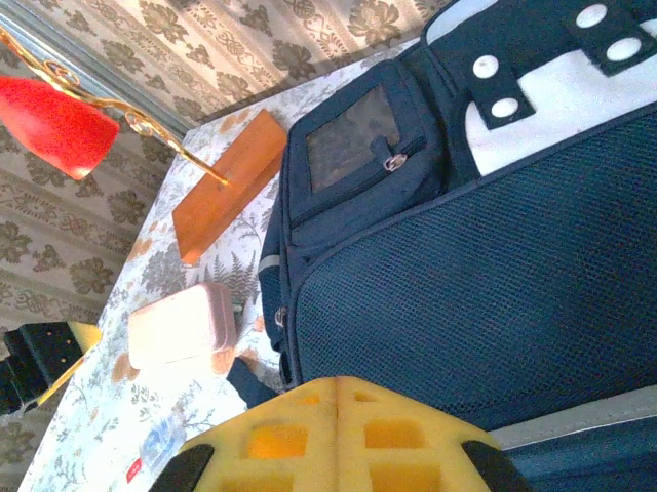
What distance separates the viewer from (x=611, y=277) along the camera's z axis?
6.13 inches

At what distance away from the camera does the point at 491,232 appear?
18.6 centimetres

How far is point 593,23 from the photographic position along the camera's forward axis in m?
0.208

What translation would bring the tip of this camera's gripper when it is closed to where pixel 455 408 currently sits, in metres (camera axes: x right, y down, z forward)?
(0.052, 0.034, 0.078)

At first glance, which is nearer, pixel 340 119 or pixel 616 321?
pixel 616 321

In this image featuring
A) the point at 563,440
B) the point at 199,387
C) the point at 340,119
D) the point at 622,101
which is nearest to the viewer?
the point at 563,440

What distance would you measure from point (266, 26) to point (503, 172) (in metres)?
0.455

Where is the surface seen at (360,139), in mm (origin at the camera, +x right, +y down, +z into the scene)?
(22, -80, 305)

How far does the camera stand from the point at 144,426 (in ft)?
1.461

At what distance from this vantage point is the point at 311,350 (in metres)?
0.216

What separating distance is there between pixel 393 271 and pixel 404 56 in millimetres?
204

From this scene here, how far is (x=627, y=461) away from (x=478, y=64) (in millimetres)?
211

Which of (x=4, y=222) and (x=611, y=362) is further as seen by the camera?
(x=4, y=222)

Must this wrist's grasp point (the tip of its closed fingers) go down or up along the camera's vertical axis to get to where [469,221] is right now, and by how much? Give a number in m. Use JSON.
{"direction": "up", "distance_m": 0.047}

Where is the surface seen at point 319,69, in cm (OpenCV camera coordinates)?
(-1.7, -25.1, 56.8)

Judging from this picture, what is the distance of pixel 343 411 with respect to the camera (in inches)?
2.86

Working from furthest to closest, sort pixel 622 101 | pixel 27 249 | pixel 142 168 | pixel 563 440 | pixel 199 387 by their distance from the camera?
1. pixel 142 168
2. pixel 27 249
3. pixel 199 387
4. pixel 622 101
5. pixel 563 440

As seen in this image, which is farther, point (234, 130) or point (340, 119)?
point (234, 130)

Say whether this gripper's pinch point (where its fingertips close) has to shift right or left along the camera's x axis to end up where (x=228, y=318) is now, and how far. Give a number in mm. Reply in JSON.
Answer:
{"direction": "left", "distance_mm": 104}

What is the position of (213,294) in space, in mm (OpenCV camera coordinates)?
(-118, 49, 397)

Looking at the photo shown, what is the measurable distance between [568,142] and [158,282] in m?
0.542

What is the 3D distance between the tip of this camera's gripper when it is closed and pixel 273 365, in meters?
0.285

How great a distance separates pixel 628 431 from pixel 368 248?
129mm

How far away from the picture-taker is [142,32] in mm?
601

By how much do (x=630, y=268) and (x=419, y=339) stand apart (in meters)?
0.090

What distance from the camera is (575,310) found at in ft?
0.521

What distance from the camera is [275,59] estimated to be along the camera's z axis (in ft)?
1.893
